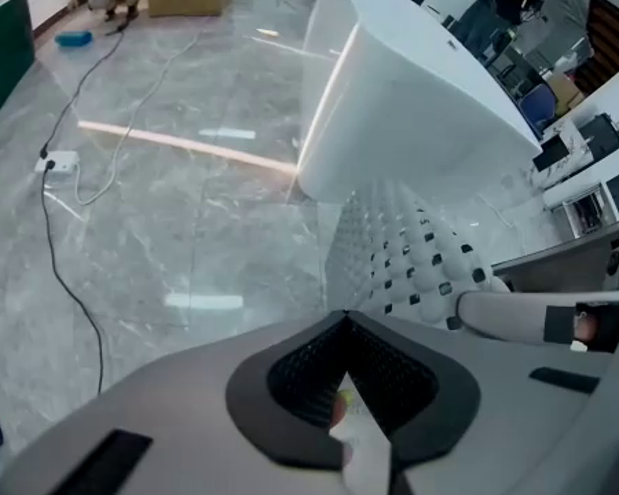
Q1. How far away does the spot at [420, 72] sit from the point where this was shot?
A1. 25.1 cm

Q2. How far away does the spot at [472, 220] sit from the point where this was shot?
A2. 98.7 cm

Q3. How far away does the spot at [389, 18] sit from the point where this was shot?
A3. 30.4 cm

